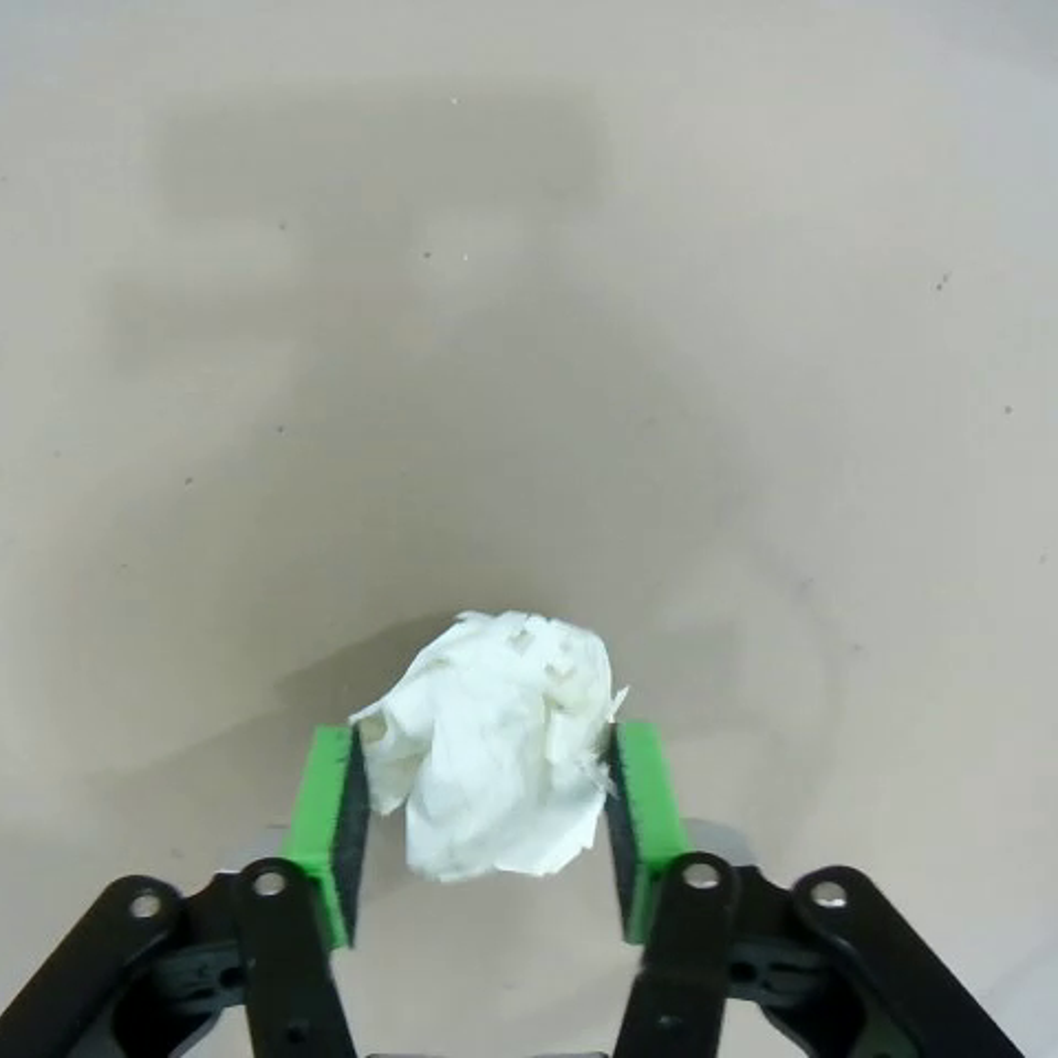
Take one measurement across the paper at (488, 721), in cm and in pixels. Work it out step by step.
Physical span ≈ 4.6 cm
Endpoints: (488, 616), (488, 871)
Apparent span = 871 - 616 = 255 px
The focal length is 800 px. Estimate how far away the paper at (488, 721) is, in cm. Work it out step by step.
Distance from the camera = focal length * physical span / apparent span = 800 * 4.6 / 255 = 14.4 cm
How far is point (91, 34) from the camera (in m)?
0.110
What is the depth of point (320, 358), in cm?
13.7
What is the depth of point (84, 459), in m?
0.135
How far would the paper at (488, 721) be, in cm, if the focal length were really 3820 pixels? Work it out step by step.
Distance from the camera = focal length * physical span / apparent span = 3820 * 4.6 / 255 = 68.9 cm
